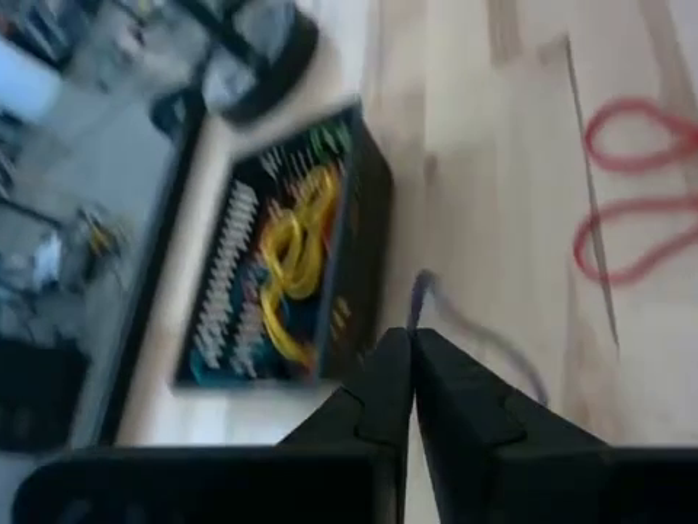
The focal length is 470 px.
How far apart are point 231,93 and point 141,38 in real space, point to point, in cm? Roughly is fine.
420 cm.

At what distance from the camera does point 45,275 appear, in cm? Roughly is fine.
288 cm.

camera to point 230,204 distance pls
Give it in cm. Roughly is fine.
30 cm.

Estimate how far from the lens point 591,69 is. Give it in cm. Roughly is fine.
22 cm.

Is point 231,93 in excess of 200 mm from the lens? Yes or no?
Yes.

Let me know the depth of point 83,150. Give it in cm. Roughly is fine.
387 cm.

